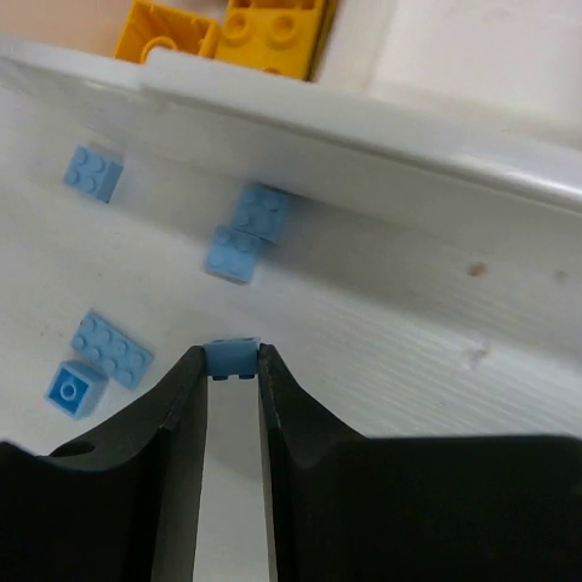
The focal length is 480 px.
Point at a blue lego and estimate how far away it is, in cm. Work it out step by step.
Position in the image: (76, 387)
Endpoints: (65, 411), (88, 365)
Size in the image = √((88 − 65)² + (411 − 365)²) = 51 px
Physical size ≈ 1.9 cm
Distance from the camera = focal length × physical size / size in the image = 480 × 1.9 / 51 = 17.9 cm
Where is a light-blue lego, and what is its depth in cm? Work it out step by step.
Position in the image: (104, 346)
Endpoints: (79, 327), (143, 374)
Size in the image = √((143 − 79)² + (374 − 327)²) = 79 px
Physical size ≈ 3.1 cm
Distance from the camera = focal length × physical size / size in the image = 480 × 3.1 / 79 = 18.8 cm
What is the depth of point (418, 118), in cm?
6.8
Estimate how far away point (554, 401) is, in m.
0.146
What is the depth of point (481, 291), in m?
0.152
